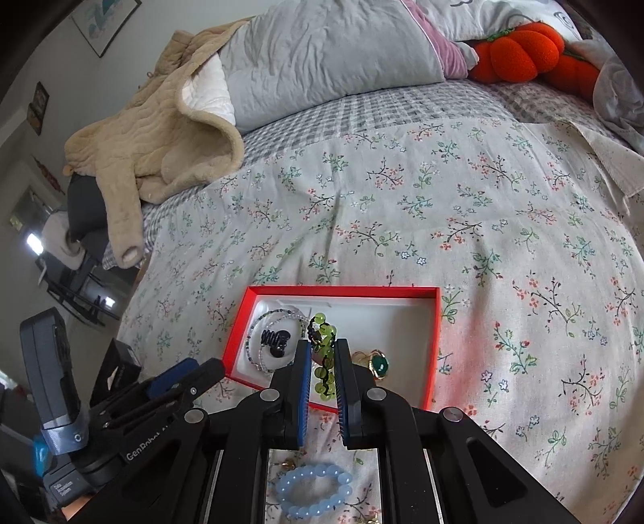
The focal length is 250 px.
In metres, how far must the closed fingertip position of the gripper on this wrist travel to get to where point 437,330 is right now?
0.072

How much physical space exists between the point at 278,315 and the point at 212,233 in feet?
1.087

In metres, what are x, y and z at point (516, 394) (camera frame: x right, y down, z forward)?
(0.154, 0.088, 0.139)

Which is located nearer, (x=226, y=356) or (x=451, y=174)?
(x=226, y=356)

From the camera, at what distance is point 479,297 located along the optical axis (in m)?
0.191

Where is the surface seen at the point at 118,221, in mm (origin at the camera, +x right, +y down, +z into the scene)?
(-737, -223, 648)

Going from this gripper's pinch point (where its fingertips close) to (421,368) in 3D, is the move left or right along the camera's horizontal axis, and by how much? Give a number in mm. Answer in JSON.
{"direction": "right", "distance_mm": 64}

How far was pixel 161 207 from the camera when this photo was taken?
645 mm

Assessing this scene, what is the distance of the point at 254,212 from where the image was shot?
0.429 meters

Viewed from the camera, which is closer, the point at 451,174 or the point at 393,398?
the point at 393,398

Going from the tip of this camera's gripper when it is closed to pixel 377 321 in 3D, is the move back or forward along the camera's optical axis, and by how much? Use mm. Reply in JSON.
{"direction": "forward", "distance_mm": 55}

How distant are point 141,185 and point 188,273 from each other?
0.705m

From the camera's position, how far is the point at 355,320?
19.4 cm

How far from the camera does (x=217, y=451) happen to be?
0.199ft

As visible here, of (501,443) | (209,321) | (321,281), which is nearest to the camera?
(501,443)

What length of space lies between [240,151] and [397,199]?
1.125 ft

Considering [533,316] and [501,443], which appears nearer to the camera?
[501,443]

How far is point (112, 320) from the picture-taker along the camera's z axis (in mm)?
1308

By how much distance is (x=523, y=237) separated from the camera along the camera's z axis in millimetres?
191

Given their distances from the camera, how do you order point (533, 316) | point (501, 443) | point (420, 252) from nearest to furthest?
point (501, 443)
point (533, 316)
point (420, 252)

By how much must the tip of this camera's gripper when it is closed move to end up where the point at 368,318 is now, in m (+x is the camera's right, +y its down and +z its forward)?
(0.034, -0.010, 0.060)

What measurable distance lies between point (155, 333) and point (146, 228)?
1.742 ft

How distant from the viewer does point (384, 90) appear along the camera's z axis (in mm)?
491

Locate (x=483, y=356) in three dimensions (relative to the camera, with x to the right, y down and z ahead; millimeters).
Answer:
(130, 59, 166)

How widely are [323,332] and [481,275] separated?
0.164 metres

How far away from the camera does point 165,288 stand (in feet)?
1.365

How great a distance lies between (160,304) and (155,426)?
0.369 metres
